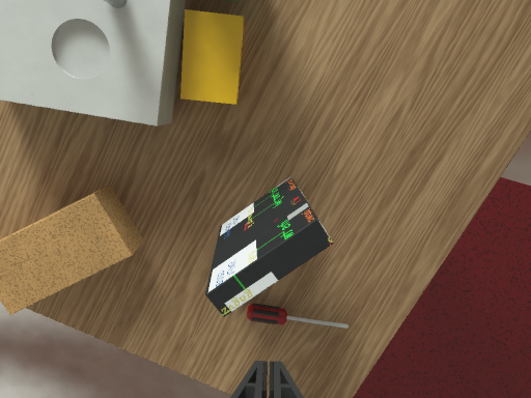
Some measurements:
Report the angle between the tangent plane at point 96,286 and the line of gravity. 90 degrees.
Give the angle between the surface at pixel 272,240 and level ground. 90 degrees.
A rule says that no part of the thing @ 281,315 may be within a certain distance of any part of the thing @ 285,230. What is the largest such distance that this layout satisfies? 76 mm.
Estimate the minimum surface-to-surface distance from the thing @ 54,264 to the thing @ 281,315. 139 mm.
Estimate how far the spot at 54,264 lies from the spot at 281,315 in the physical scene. 243 mm.
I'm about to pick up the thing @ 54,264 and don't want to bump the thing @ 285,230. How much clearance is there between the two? 86 mm.
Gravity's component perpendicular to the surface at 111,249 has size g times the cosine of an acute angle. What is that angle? 0 degrees.
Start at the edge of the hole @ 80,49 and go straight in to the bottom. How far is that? 6 mm.
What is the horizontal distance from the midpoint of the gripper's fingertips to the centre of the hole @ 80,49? 204 mm.
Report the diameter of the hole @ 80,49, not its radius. 47 mm.
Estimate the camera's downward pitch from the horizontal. 76 degrees.
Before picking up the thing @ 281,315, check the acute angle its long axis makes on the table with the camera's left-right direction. 11 degrees.
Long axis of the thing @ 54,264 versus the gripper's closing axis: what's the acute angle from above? 27 degrees.
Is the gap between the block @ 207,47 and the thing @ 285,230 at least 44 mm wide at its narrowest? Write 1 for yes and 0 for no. 1
